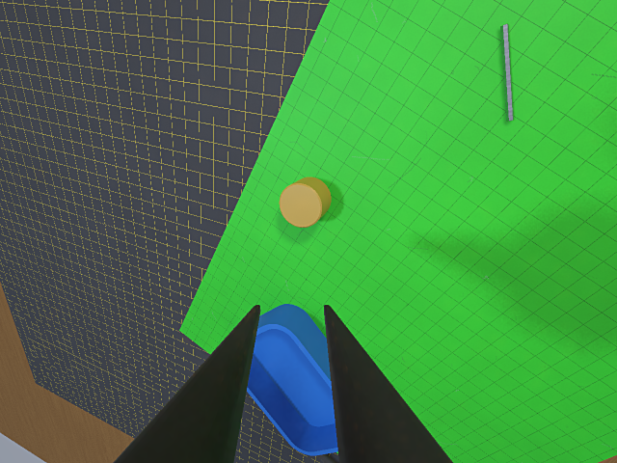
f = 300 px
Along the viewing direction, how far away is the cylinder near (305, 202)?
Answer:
8.3 inches.
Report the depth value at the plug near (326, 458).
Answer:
13.1 inches.
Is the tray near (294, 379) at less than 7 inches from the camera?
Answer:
No.
